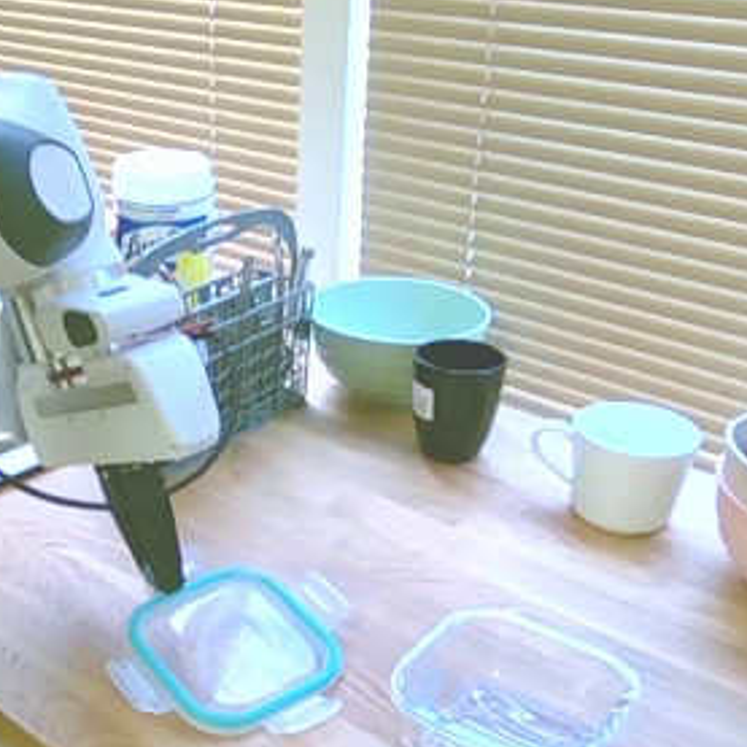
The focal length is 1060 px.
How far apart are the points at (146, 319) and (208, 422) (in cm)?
7.3
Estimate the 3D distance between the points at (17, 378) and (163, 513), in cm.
15.3
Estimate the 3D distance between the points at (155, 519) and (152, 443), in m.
0.082
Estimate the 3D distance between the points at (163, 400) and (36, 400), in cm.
17.0
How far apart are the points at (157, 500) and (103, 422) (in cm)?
6.8
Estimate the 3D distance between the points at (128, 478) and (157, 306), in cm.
13.1
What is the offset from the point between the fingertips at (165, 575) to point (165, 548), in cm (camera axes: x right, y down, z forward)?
0.1, -2.0, -1.5
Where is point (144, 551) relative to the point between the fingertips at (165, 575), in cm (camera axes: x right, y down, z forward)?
-1.4, -1.8, -1.0
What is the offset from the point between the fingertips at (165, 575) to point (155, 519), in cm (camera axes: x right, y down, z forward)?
-0.6, -4.1, -2.5
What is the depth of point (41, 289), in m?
0.666
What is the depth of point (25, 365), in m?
0.760
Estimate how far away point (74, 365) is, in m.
0.690
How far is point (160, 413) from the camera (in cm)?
64.0
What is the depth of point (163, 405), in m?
0.637
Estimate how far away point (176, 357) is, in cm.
64.6
